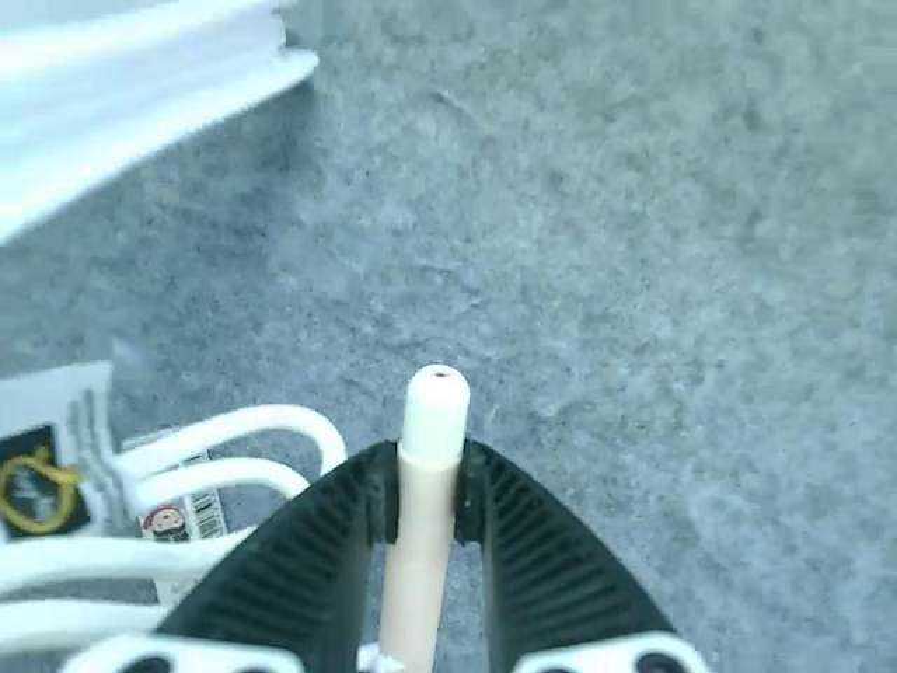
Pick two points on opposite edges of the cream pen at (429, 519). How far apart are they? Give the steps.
True size ≈ 1.1 cm
Opposite edges: (398, 515), (453, 522)
Size in the image = √((453 − 398)² + (522 − 515)²) = 55 px
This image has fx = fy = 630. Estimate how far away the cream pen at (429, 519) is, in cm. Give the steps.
Distance = focal length × true size ÷ size in the image = 630 × 1.1 ÷ 55 = 12.6 cm
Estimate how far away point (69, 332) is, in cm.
19.0
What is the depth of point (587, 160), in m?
0.177
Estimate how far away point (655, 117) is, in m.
0.175
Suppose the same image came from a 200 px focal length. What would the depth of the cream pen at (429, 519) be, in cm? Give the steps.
Distance = focal length × true size ÷ size in the image = 200 × 1.1 ÷ 55 = 4.0 cm
